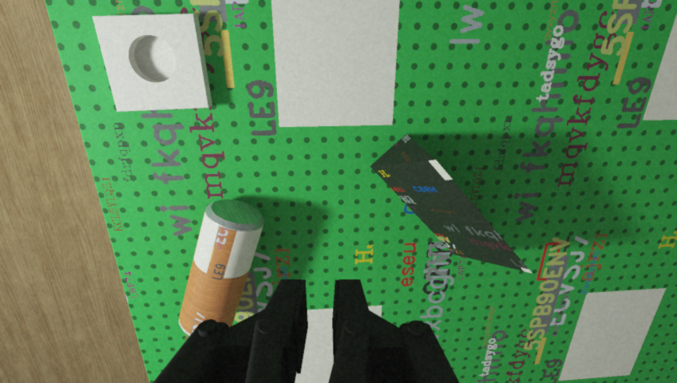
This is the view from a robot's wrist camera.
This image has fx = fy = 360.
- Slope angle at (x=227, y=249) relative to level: 4°
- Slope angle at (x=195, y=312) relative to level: 24°
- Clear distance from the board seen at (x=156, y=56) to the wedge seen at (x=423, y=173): 6 inches
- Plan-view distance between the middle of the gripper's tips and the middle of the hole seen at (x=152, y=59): 5 inches
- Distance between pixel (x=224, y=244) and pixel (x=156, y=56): 7 inches
